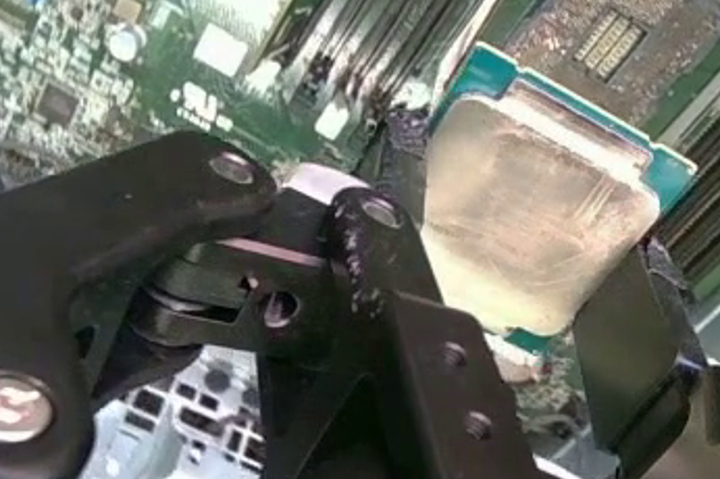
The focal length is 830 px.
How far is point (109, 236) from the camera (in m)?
0.083
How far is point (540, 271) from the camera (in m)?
0.153
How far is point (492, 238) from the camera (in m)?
0.149
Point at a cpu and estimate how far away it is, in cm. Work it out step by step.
Position in the image: (535, 200)
Edge pixels: (425, 147), (616, 259)
Span in pixels = sqrt((616 - 425)^2 + (259 - 147)^2) = 221 px
True span ≈ 4.0 cm
Distance = focal length * true span / span in pixels = 830 * 4.0 / 221 = 15.0 cm
